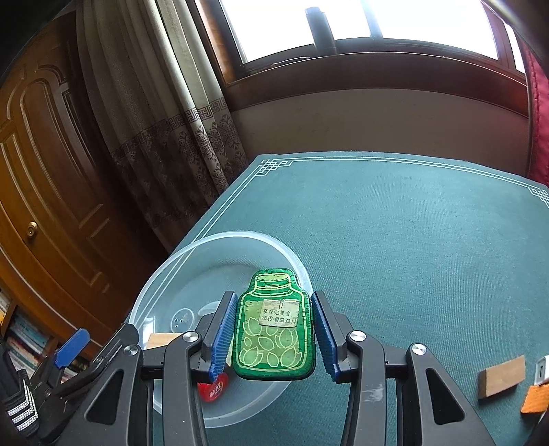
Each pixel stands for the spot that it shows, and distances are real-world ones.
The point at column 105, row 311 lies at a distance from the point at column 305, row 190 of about 1203 mm.
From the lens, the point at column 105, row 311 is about 838 mm away.
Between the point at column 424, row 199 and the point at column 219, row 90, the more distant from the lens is the point at column 219, row 90.
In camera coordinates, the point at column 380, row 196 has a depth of 279 mm.
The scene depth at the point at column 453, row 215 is 211 mm.
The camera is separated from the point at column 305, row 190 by 343 mm.
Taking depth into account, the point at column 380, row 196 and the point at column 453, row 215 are 117 mm apart.
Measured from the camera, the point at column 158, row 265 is 1147 mm away.
